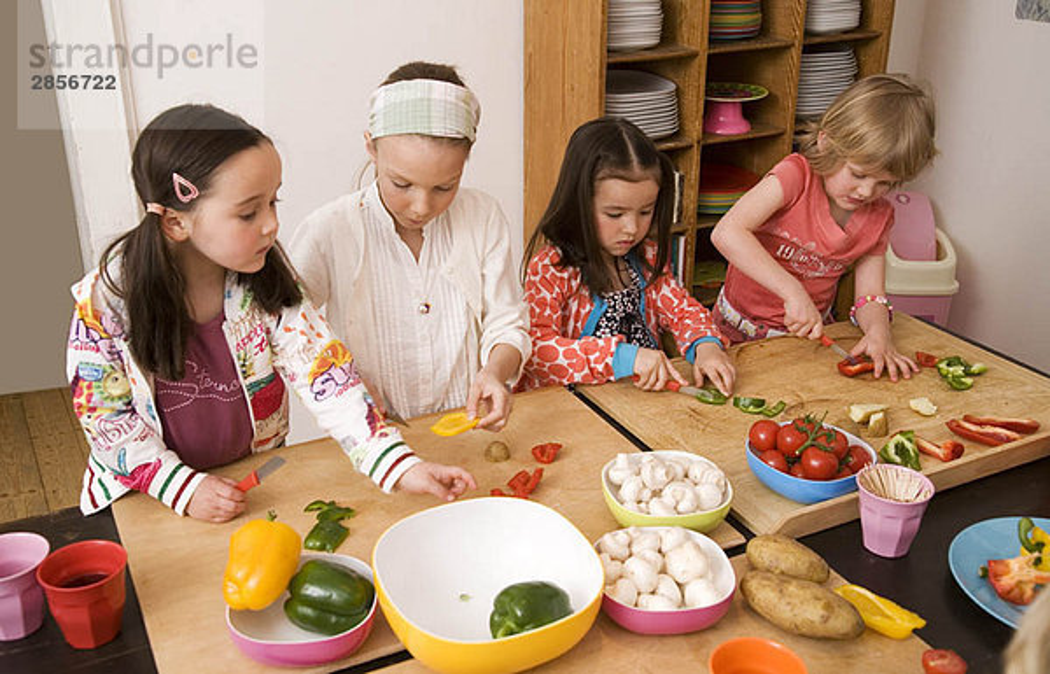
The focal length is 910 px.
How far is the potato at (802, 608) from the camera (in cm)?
115.5
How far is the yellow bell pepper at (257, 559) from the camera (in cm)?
114.3
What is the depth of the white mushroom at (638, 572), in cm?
119.1
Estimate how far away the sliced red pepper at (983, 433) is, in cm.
165.2
